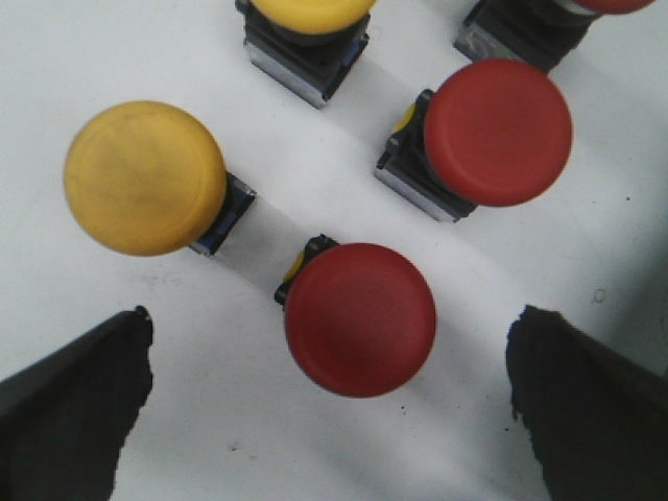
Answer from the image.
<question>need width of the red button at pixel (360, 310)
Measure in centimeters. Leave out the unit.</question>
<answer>4</answer>
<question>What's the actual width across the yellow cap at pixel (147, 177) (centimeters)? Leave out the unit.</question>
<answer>4</answer>
